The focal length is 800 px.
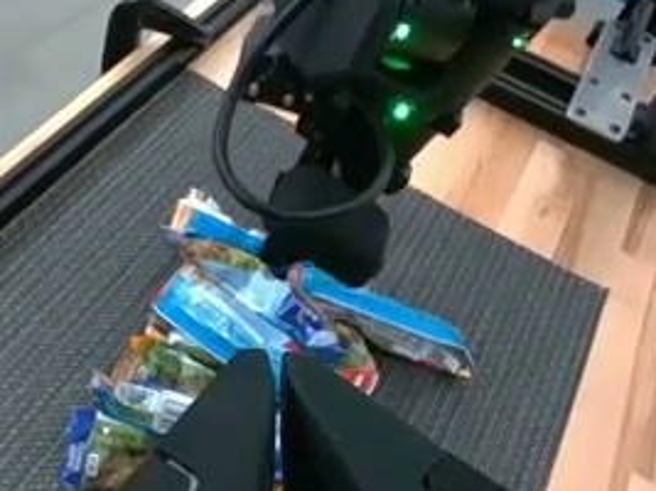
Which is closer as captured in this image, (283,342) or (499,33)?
(499,33)

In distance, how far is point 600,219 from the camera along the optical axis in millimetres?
651

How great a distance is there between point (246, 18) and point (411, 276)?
28.6 centimetres

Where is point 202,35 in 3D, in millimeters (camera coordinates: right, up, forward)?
(-101, 168, 628)

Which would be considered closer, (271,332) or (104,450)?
(104,450)

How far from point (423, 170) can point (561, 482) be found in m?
0.250

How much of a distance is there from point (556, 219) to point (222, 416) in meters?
0.584

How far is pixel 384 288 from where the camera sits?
54.1cm

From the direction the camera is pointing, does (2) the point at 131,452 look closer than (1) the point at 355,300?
Yes

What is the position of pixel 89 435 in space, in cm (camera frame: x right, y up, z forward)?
(-12.0, -9.6, 38.8)

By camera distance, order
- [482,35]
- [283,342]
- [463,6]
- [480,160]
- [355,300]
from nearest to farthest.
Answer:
1. [463,6]
2. [482,35]
3. [283,342]
4. [355,300]
5. [480,160]

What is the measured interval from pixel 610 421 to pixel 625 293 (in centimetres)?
11.5

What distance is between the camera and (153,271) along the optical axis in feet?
1.616

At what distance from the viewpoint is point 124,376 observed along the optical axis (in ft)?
1.368

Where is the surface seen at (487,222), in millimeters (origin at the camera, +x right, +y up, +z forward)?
(115, 17, 612)

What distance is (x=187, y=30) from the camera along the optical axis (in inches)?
24.39

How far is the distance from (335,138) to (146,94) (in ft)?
0.755

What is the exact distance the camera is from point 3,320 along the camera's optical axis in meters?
0.439

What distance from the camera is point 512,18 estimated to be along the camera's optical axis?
0.359 m

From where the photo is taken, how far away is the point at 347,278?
1.303 ft

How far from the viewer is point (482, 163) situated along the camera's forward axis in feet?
2.150

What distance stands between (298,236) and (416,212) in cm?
23.0

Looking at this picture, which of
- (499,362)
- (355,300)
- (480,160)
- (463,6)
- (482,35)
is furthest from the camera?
(480,160)
